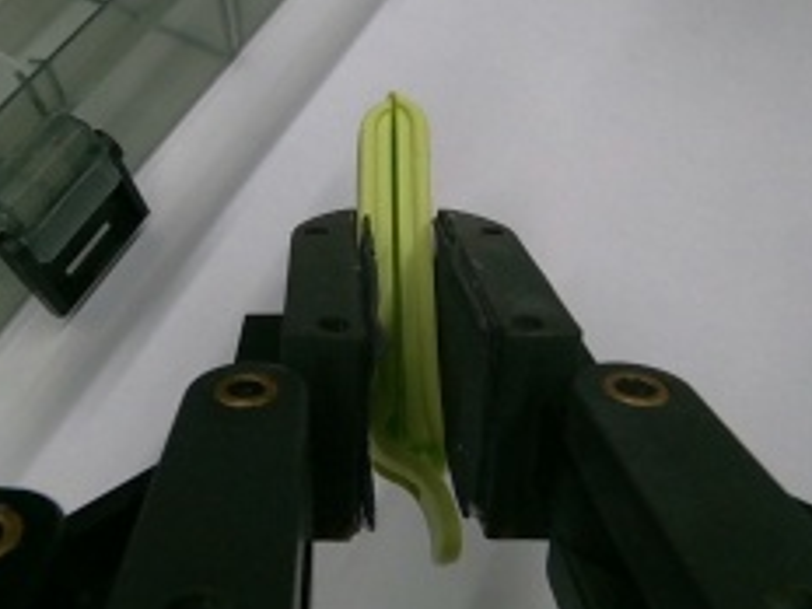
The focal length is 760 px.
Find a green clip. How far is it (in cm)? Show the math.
Location: (393, 204)
Opposite edges: (385, 103), (417, 501)
Apparent size = √((417 − 385)² + (501 − 103)²) = 399 px
Actual size ≈ 5.1 cm
Depth = focal length × actual size / apparent size = 760 × 5.1 / 399 = 9.7 cm
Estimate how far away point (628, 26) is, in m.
0.181
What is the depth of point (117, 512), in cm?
6.9
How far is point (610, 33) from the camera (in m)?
0.180
